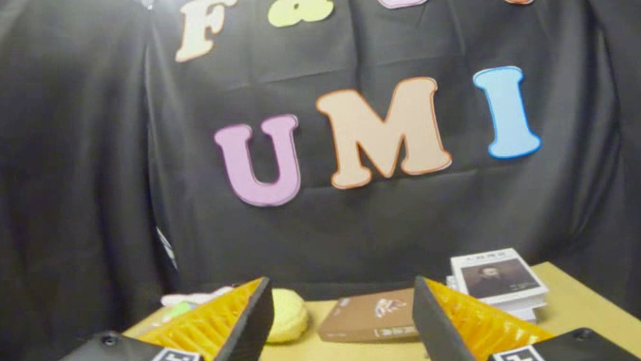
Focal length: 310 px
Who is nearer to the camera, the spot at pixel (194,342) or the spot at pixel (292,317)?

the spot at pixel (194,342)

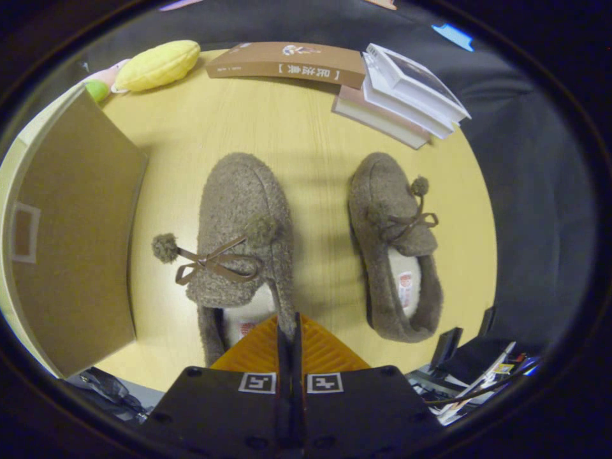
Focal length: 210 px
Who is nearer to the camera, the spot at pixel (331,271) or the spot at pixel (408,286)?

the spot at pixel (408,286)

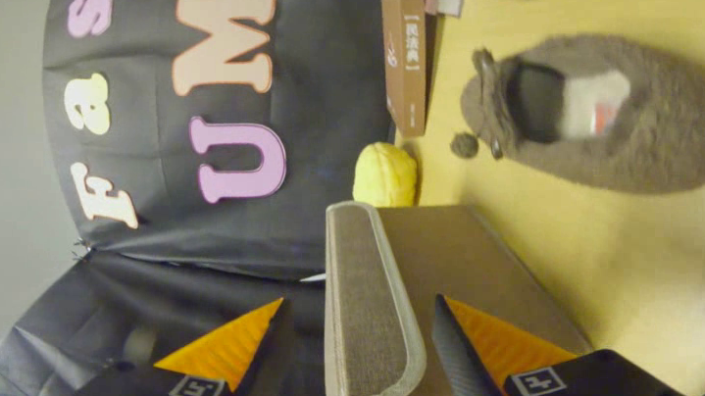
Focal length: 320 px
Who is nearer to the camera, the storage box @ (475,260) or the brown book @ (406,64)?

the storage box

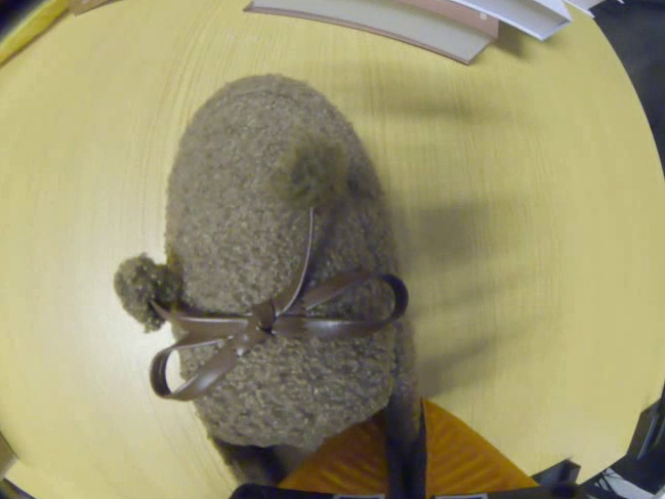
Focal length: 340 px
Who is nearer to the camera, the brown bow @ (265,327) or the bench @ (527,235)?

the brown bow

